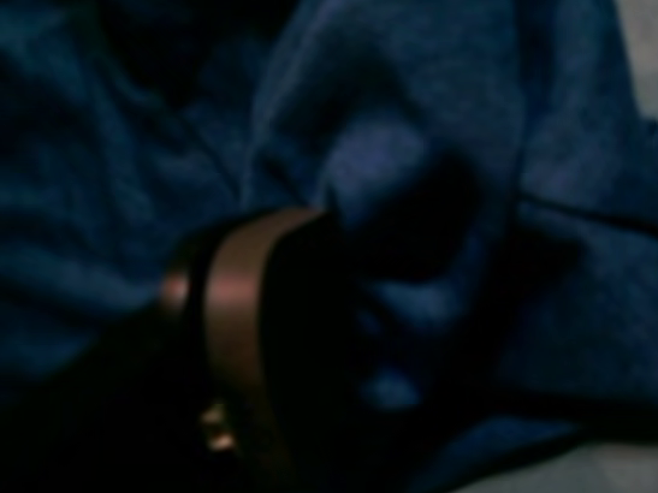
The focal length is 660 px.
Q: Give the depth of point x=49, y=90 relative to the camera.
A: ~26.2 centimetres
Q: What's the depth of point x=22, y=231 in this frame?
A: ~28.2 centimetres
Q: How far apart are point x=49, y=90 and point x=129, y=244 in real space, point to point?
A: ~6.6 centimetres
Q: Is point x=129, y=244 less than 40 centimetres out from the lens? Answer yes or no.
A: yes
